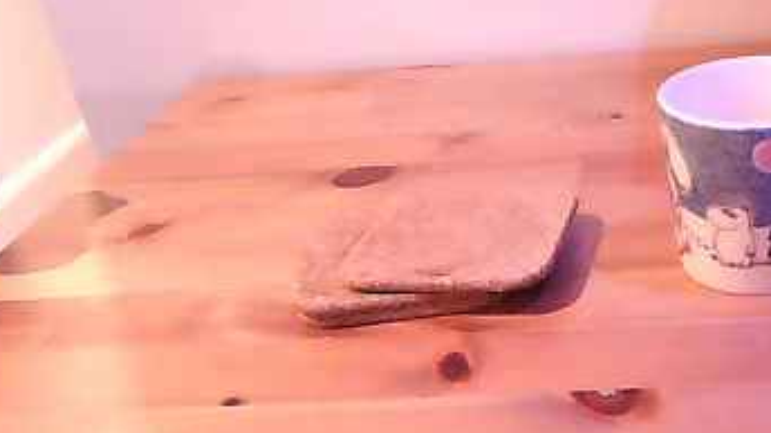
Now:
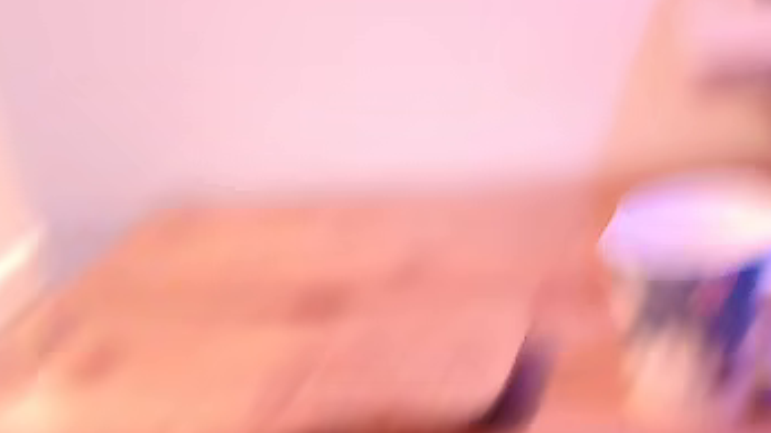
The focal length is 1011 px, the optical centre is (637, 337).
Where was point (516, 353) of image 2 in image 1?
[564, 224]
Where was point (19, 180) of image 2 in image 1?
[58, 49]
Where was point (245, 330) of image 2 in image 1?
[289, 199]
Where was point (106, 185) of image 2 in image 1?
[146, 54]
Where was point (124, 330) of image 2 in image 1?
[168, 198]
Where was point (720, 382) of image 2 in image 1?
out of view
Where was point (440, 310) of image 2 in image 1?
[486, 181]
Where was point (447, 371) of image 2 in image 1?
[495, 238]
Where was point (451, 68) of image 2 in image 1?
out of view
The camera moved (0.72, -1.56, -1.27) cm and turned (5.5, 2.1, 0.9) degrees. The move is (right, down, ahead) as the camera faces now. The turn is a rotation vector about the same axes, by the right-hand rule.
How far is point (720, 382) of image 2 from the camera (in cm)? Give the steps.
Same point in image 1: out of view, so can't triangulate
Depth ≈ 44.7 cm
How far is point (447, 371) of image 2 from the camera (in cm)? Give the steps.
Same point in image 1: (495, 238)
Lens distortion: small
Without the rotation = (495, 238) rotated by (-5.5, -2.1, -0.9) degrees = (457, 338)
Disparity in y = 338 - 371 = -33 px
Pixels from centre = 338 - 337 = 1 px
Depth = (focal length * move down - pixels from centre * move ahead) / disparity = (1011 * (-1.56) - 1 * (-1.27)) / (-33) = (-1577.16 - (-1.27)) / (-33) = -1575.89 / (-33) = 47.8 cm
